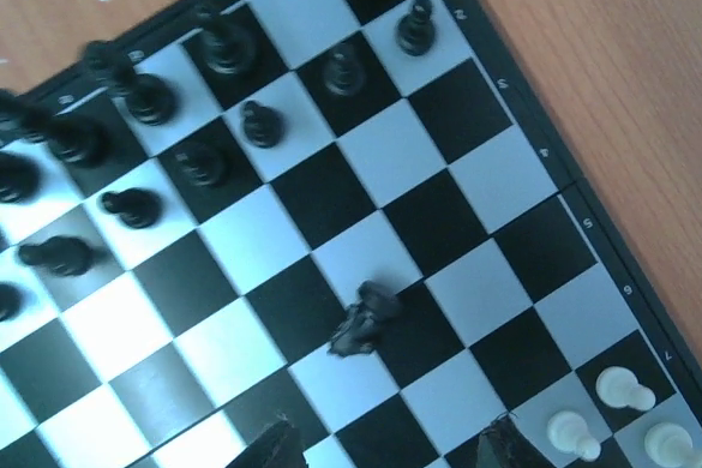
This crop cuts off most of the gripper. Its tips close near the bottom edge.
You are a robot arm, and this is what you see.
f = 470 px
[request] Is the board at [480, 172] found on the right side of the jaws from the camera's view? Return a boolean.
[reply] true
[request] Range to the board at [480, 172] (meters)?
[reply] About 0.185 metres.
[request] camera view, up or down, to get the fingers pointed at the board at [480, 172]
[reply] Looks like up.
